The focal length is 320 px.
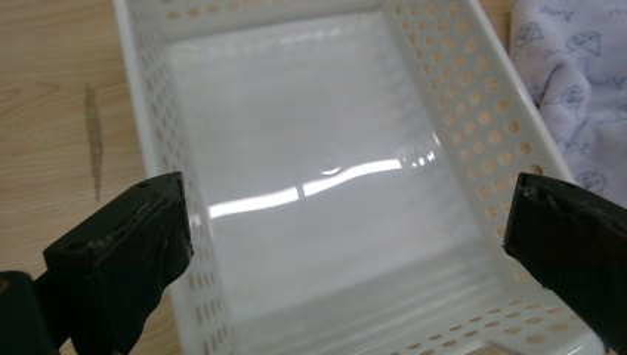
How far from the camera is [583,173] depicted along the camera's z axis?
0.786 feet

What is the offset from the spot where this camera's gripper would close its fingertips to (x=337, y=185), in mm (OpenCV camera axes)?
(8, 0, 124)

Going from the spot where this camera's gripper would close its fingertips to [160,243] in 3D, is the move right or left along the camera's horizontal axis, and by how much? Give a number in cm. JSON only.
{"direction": "left", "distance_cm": 4.6}

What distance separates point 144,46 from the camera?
182mm

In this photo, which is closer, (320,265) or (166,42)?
(320,265)

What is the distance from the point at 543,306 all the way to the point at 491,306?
31mm

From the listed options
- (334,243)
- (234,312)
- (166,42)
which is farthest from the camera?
(166,42)

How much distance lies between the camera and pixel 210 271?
7.67 inches

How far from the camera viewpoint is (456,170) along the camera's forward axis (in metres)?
0.25

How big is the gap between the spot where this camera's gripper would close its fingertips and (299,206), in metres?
0.12

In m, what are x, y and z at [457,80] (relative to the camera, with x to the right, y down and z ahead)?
(0.103, -0.068, 0.226)

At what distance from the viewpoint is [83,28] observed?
24.8 centimetres

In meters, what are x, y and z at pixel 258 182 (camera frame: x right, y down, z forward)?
(-0.038, 0.004, 0.229)

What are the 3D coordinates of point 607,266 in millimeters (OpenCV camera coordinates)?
(59, 18, 63)

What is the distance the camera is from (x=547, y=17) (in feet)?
0.89

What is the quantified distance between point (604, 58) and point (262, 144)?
0.27 m

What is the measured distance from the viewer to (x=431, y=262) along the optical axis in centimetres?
22.9

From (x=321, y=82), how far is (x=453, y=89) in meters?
0.10

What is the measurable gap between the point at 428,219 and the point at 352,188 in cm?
6.1

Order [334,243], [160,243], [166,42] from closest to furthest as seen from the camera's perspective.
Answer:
[160,243], [334,243], [166,42]

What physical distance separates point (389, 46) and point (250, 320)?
0.801 feet

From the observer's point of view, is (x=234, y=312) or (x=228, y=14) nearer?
(x=234, y=312)

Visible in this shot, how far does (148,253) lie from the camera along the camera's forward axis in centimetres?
7.0

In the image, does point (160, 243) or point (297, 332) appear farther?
point (297, 332)

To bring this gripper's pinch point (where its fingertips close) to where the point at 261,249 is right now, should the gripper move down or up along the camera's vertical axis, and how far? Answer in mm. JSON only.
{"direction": "down", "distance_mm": 42}

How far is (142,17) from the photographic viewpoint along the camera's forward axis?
0.640ft

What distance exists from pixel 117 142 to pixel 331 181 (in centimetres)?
15.6
